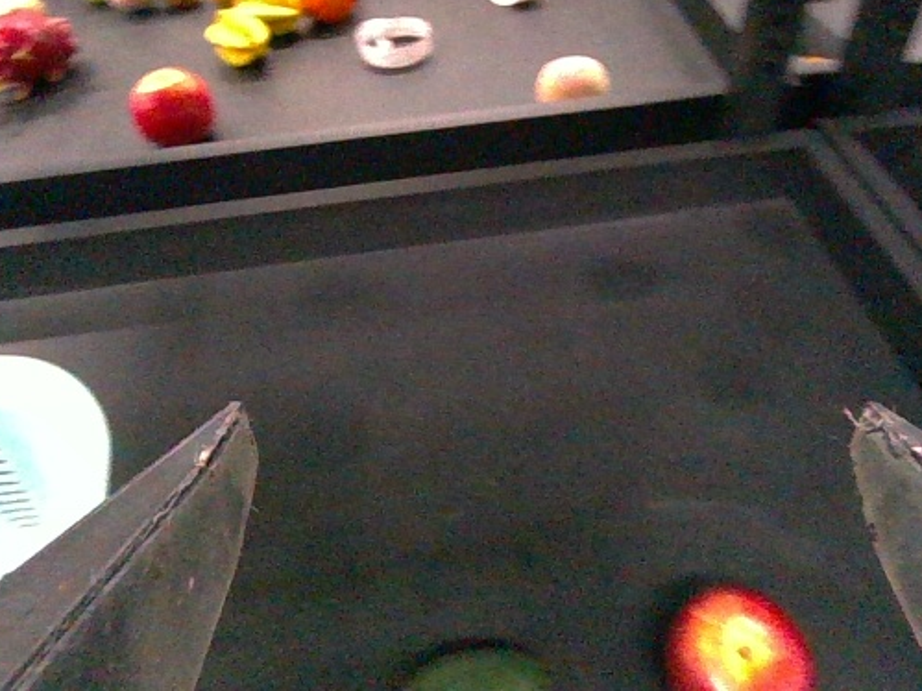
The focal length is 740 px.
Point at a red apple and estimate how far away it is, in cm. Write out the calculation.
Position in the image: (736, 645)
Opposite edges: (667, 638), (802, 638)
Apparent span = 802 - 667 = 135 px
Actual span ≈ 7.3 cm
Depth = focal length × actual span / apparent span = 740 × 7.3 / 135 = 40.0 cm
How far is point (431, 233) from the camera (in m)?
0.728
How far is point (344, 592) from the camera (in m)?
0.504
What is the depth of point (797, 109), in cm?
79.1
